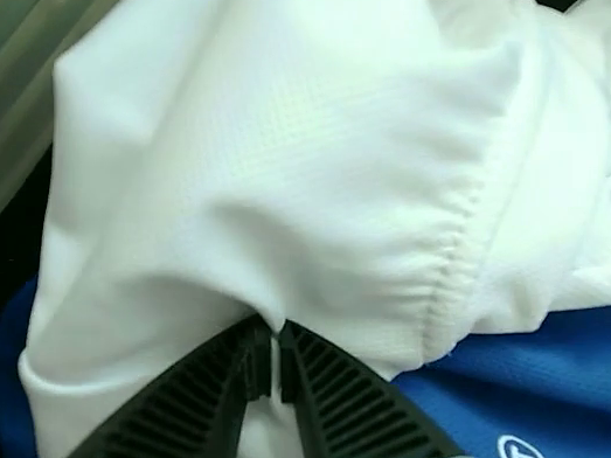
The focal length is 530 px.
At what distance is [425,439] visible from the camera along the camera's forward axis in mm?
94

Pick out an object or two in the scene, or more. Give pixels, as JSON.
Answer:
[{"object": "white shirt", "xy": [303, 162]}]

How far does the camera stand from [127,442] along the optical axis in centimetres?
9.6

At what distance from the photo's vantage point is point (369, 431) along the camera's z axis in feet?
0.32

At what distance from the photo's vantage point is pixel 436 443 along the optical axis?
9.3 cm

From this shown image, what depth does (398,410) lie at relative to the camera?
10.0cm
